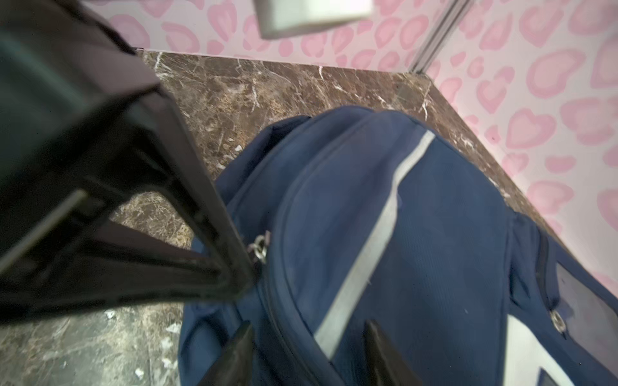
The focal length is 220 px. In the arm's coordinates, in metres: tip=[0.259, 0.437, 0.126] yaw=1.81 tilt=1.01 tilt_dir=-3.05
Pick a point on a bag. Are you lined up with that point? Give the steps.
Bag: pixel (410, 203)
Where the gripper would land, going straight down: (273, 323)
Error right in the image ≈ 0.088 m
Error up in the image ≈ 0.072 m
Image right, in the arm's axes = (cos(yaw), sin(yaw)) = (cos(1.81), sin(1.81)) = (-0.237, 0.972)
Image up, in the arm's axes = (-sin(yaw), cos(yaw)) = (-0.972, -0.237)
Move = error right * image right + error up * image up = 0.088 * (-0.237, 0.972) + 0.072 * (-0.972, -0.237) = (-0.091, 0.068) m
Goal = tip + move = (0.259, 0.437) + (-0.091, 0.068) = (0.168, 0.505) m
Length of the move = sqrt((-0.091)^2 + 0.068^2) = 0.114 m
Lined up (within 0.02 m)? 0.114 >= 0.02, so no
